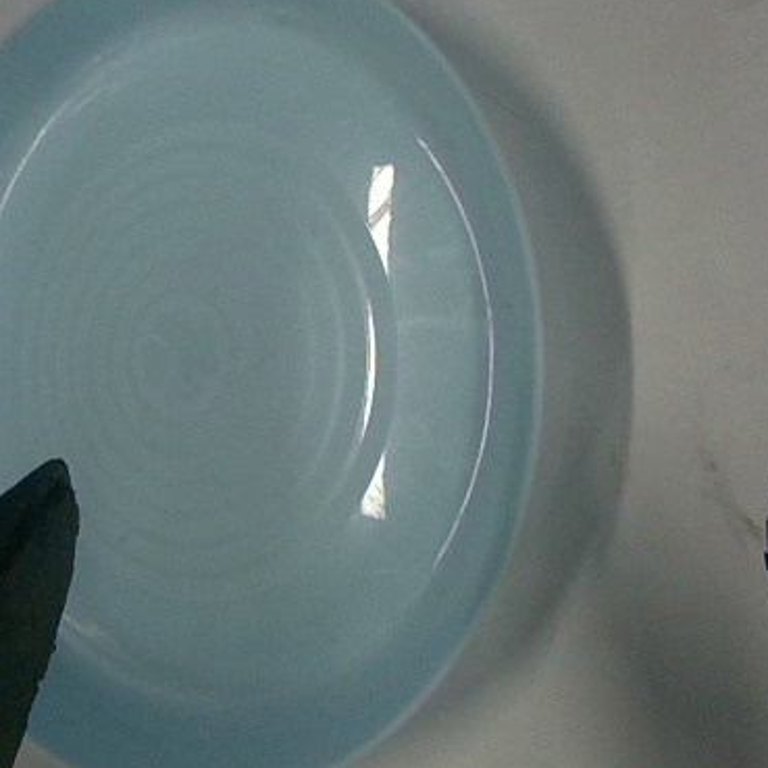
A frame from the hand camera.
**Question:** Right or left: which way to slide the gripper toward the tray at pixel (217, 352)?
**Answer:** Should be left.

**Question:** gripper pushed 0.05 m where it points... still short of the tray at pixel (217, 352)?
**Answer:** yes

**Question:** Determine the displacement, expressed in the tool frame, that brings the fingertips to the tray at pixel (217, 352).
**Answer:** Shift 0.039 m to the left, 0.033 m down and 0.082 m forward.

